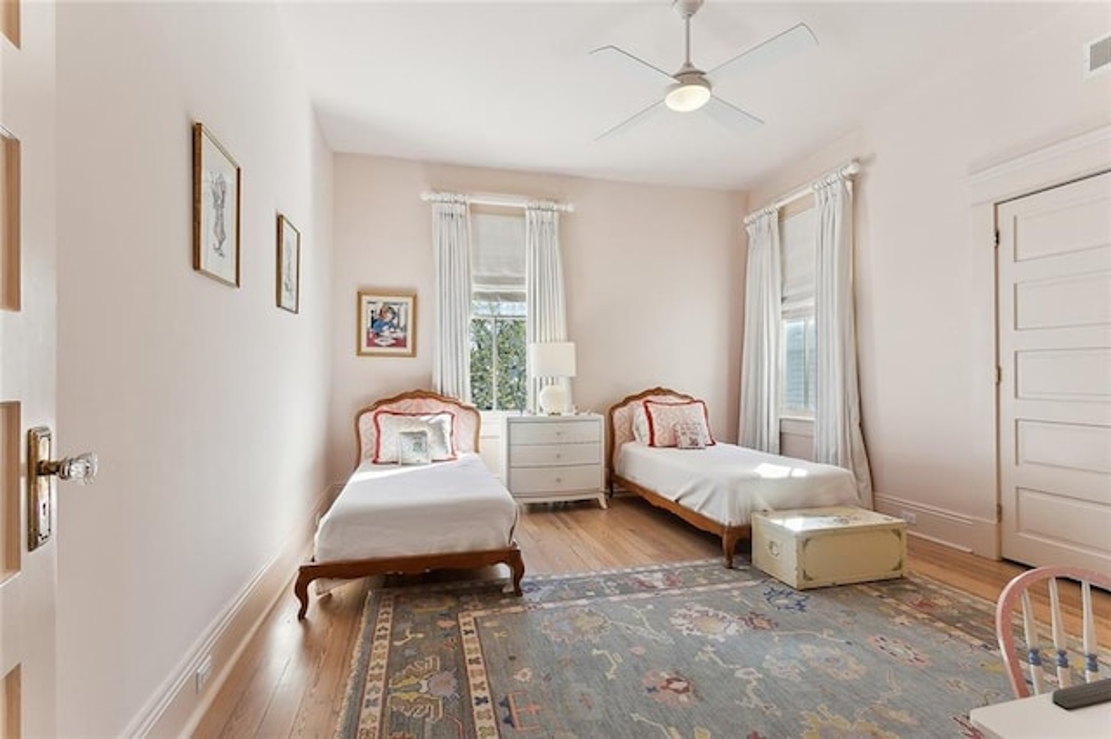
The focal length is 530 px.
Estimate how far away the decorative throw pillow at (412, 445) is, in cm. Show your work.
Opposite edges: (414, 429), (414, 465)
Real size ≈ 27.5 cm
Size in the image = 465 − 429 = 36 px
Depth = focal length × real size / size in the image = 530 × 27.5 / 36 = 404.9 cm
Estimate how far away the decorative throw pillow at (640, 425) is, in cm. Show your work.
Opposite edges: (640, 400), (641, 444)
Real size ≈ 40.4 cm
Size in the image = √((641 − 640)² + (444 − 400)²) = 44 px
Depth = focal length × real size / size in the image = 530 × 40.4 / 44 = 486.6 cm
